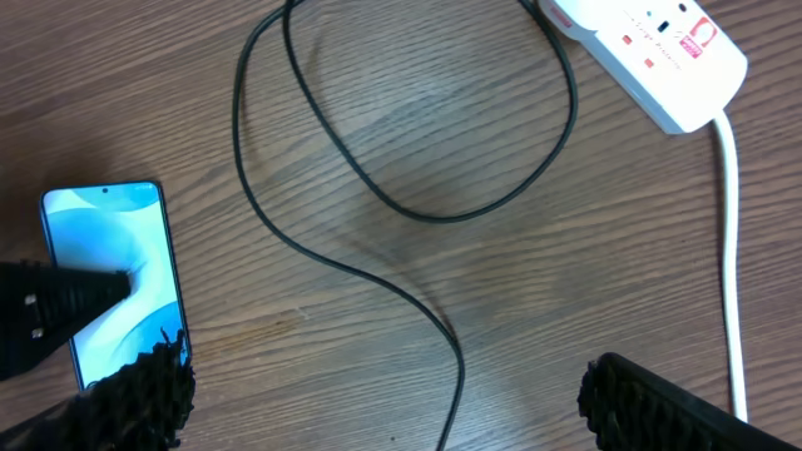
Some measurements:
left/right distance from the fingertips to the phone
Left by 23.7 cm
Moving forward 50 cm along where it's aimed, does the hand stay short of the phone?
No
